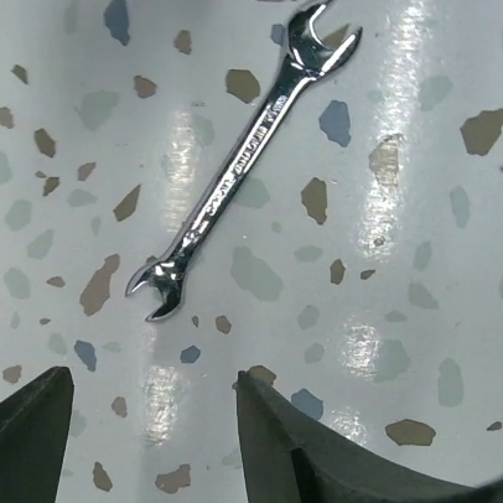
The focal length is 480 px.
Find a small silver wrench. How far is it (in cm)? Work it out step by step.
Pixel: (309, 61)
Edges: (150, 284), (319, 40)
Span in the image = sqrt((319 - 150)**2 + (284 - 40)**2) = 297 px
True span ~ 12.3 cm
Depth = focal length * true span / span in the image = 480 * 12.3 / 297 = 19.9 cm
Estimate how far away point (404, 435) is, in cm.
21.0
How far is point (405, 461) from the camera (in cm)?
21.1
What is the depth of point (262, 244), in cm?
20.9
